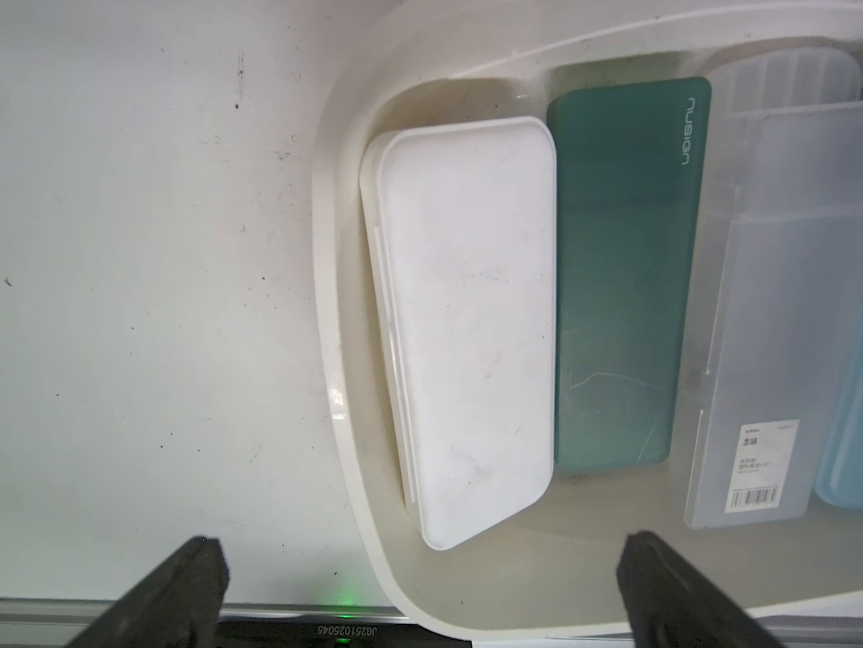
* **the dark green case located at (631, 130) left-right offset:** Right: 9 cm
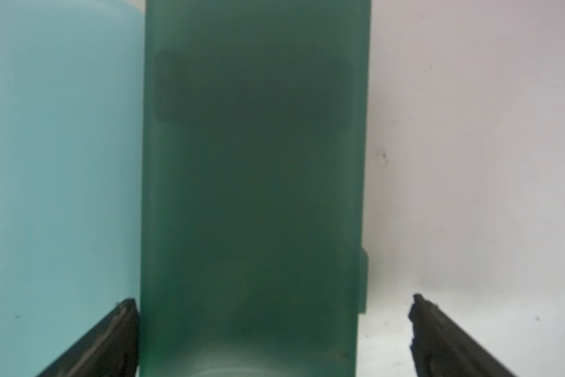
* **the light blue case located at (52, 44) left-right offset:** Left: 8 cm
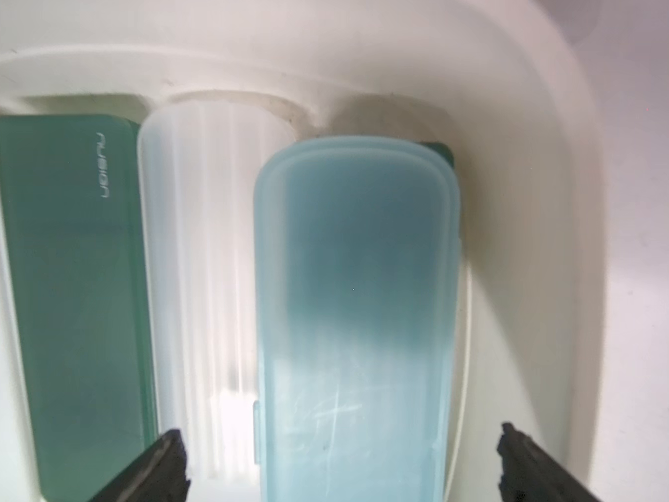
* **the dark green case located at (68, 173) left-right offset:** Left: 12 cm
